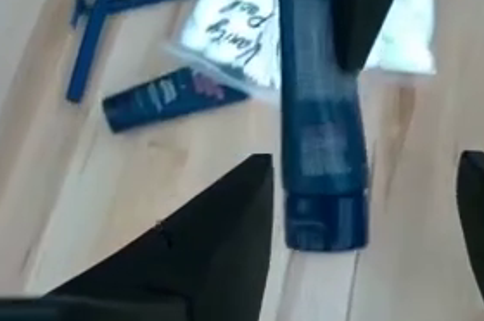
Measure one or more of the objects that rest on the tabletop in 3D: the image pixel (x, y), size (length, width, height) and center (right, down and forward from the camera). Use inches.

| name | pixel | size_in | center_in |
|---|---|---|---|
| dark blue tube | [182, 92] | [3.7, 1.4, 1.1] | [-1.9, -1.9, 16.7] |

